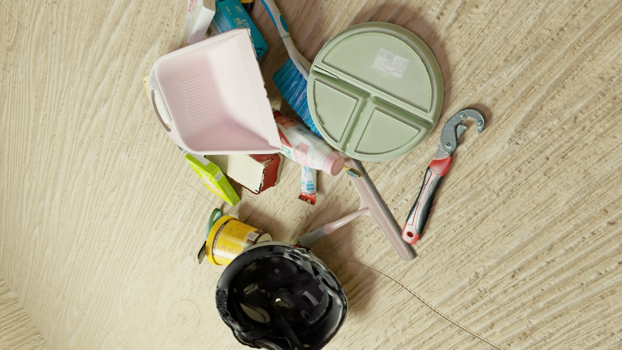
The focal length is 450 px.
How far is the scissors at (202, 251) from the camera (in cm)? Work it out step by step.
Edge pixels: (219, 208), (197, 259)
Actual size across the view ≈ 13.0 cm
Size in the image = √((219 - 197)² + (259 - 208)²) = 56 px
Depth = focal length · actual size / size in the image = 450 · 13.0 / 56 = 104.5 cm
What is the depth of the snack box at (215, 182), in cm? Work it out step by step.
Edge pixels: (195, 154), (233, 206)
Actual size across the view ≈ 14.4 cm
Size in the image = √((233 - 195)² + (206 - 154)²) = 64 px
Depth = focal length · actual size / size in the image = 450 · 14.4 / 64 = 101.2 cm
